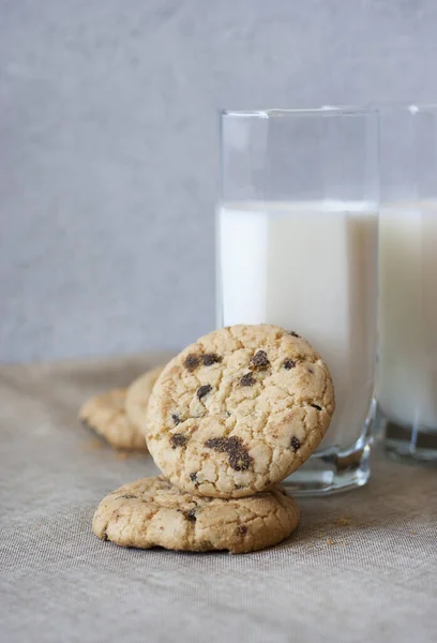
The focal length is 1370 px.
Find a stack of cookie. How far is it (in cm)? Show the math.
Location: (224, 443)
Edges: (151, 546), (299, 338)
Span in pixels = √((299 − 151)² + (546 − 338)²) = 255 px
Actual span ≈ 9.4 cm
Depth = focal length × actual span ÷ span in pixels = 1370 × 9.4 ÷ 255 = 50.5 cm
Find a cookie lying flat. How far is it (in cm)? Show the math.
Location: (193, 519)
Edges: (94, 514), (298, 521)
Span in pixels = √((298 − 94)² + (521 − 514)²) = 204 px
Actual span ≈ 7.3 cm
Depth = focal length × actual span ÷ span in pixels = 1370 × 7.3 ÷ 204 = 49.0 cm
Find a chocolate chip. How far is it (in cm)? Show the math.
Location: (231, 451)
Edges: (212, 437), (251, 464)
Span in pixels = √((251 − 212)² + (464 − 437)²) = 47 px
Actual span ≈ 1.7 cm
Depth = focal length × actual span ÷ span in pixels = 1370 × 1.7 ÷ 47 = 49.6 cm
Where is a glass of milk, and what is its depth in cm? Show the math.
Location: (306, 256)
Edges: (284, 111), (345, 488)
Span in pixels = √((345 − 284)² + (488 − 111)²) = 382 px
Actual span ≈ 15.2 cm
Depth = focal length × actual span ÷ span in pixels = 1370 × 15.2 ÷ 382 = 54.5 cm
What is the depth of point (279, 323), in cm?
55.2
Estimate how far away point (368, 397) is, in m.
0.568
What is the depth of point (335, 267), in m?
0.546
